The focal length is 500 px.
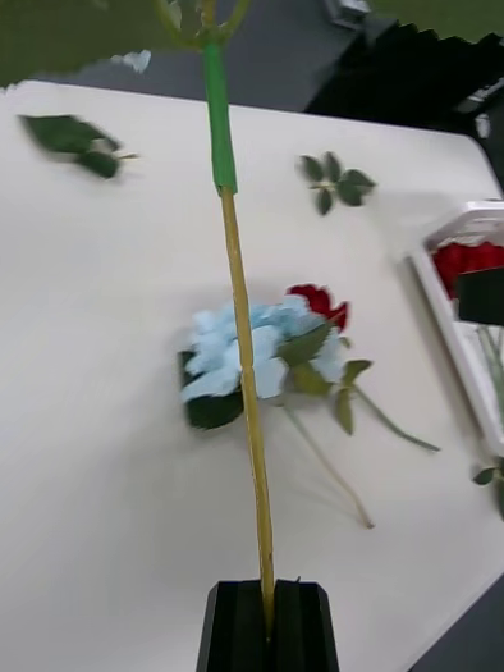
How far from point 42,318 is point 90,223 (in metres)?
0.116

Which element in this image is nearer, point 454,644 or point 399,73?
point 399,73

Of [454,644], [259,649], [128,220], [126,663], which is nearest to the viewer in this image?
[259,649]

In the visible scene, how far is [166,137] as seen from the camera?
1.997 feet

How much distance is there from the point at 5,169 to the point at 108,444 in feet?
0.920

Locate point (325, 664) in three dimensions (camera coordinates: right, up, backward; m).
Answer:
(0.013, -0.056, -0.083)

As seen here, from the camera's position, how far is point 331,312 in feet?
1.870

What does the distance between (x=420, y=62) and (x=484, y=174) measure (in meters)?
0.477

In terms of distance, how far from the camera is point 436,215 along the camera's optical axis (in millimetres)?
886

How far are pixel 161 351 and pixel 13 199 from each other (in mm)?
200

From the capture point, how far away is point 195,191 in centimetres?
60.4

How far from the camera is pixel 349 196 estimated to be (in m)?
0.759

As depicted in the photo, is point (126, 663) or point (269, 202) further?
point (269, 202)

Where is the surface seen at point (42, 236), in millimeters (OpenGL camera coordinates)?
(-199, 95, -485)

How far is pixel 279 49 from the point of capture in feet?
6.885

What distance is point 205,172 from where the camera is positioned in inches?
24.52

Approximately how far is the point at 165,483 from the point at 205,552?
7.4 centimetres

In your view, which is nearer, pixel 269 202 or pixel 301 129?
pixel 269 202

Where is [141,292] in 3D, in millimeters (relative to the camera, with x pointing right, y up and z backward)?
(-113, 45, -521)

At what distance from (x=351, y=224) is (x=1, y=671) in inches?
25.57

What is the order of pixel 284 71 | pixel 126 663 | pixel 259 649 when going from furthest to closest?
pixel 284 71, pixel 126 663, pixel 259 649

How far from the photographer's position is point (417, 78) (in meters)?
1.359

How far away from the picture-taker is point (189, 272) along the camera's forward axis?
22.09 inches
